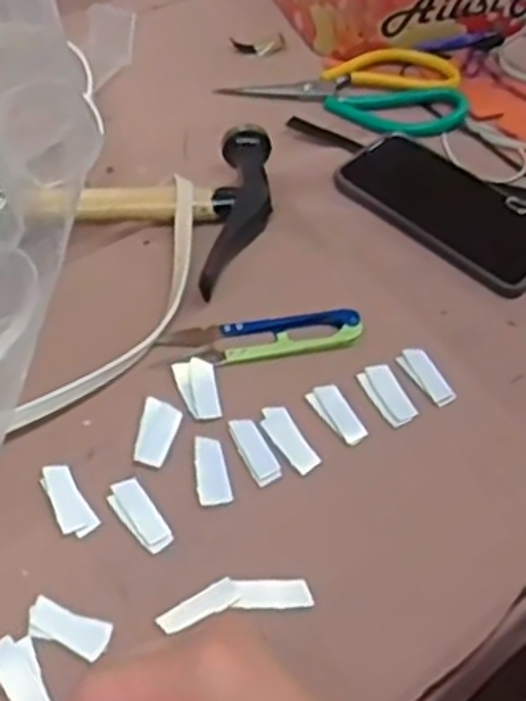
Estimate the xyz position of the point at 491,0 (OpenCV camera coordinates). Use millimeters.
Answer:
(189, -288, 743)

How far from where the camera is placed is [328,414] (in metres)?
0.51

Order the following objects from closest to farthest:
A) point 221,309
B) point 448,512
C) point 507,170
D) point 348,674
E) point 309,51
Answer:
point 348,674
point 448,512
point 221,309
point 507,170
point 309,51

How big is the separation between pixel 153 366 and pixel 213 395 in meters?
0.04

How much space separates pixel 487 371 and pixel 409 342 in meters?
0.05

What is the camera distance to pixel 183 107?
70.0 cm

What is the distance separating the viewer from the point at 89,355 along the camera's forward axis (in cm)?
52.6

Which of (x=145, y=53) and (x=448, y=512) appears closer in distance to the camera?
(x=448, y=512)

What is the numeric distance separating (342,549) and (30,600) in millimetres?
144

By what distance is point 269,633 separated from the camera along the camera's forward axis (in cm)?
43.9

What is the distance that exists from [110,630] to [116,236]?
25.9cm

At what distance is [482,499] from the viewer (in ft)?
1.59

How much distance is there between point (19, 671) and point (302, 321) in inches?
9.06

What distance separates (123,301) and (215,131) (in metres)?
0.19

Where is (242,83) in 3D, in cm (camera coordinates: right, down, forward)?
(-1.6, -20.8, 71.2)

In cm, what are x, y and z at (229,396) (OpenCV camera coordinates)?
(-1.8, 2.3, 50.9)

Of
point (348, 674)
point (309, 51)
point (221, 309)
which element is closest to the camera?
point (348, 674)

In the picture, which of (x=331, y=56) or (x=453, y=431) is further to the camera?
(x=331, y=56)

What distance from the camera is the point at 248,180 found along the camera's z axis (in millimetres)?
594

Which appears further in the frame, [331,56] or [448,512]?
[331,56]

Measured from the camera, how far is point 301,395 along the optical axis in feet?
1.68

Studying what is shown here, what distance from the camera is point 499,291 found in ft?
1.95

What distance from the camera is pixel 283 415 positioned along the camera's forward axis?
0.50 meters
